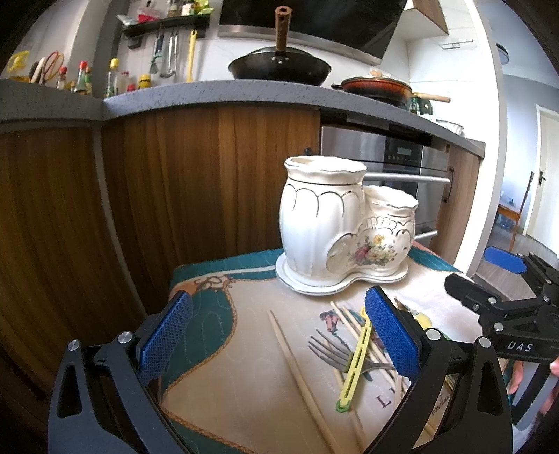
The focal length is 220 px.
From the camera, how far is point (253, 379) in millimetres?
149

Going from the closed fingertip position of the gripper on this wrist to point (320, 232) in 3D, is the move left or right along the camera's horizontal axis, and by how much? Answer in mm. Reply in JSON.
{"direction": "right", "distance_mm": 38}

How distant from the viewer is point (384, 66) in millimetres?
938

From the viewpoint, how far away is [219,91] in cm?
31.6

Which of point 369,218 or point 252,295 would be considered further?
point 252,295

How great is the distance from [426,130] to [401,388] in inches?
26.61

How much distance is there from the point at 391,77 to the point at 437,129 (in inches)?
32.65

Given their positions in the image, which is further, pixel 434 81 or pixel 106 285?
pixel 434 81

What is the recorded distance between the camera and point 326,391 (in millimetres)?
138

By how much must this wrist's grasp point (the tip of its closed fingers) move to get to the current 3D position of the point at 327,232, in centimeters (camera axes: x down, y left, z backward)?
(-3.3, -4.4, -6.7)

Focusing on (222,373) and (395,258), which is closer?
(222,373)

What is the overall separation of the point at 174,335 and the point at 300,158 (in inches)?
8.46

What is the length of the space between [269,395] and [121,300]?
0.403 meters

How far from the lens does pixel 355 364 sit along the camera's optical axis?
0.149m

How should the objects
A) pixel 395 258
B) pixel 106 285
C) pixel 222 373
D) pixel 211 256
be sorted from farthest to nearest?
pixel 211 256 > pixel 106 285 > pixel 395 258 > pixel 222 373

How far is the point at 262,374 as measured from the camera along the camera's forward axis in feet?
0.508

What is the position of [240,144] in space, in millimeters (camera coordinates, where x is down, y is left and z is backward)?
(-171, 78, -396)

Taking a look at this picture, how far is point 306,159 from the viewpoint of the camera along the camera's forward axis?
240 mm

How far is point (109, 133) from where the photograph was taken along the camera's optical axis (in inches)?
11.49

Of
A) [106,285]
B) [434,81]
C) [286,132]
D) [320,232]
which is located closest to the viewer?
[320,232]

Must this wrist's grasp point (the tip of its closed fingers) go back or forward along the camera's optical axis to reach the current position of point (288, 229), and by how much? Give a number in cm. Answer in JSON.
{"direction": "forward", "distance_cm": 8.9}

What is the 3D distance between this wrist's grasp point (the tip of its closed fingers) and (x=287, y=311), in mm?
111

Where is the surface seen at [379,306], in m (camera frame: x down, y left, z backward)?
(0.037, -0.049, -0.093)

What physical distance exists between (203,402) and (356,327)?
0.167 meters

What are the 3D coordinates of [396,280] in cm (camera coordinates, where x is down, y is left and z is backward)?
(6.4, -15.1, -24.4)

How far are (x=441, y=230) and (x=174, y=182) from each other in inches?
40.40

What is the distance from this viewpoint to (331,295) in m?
0.251
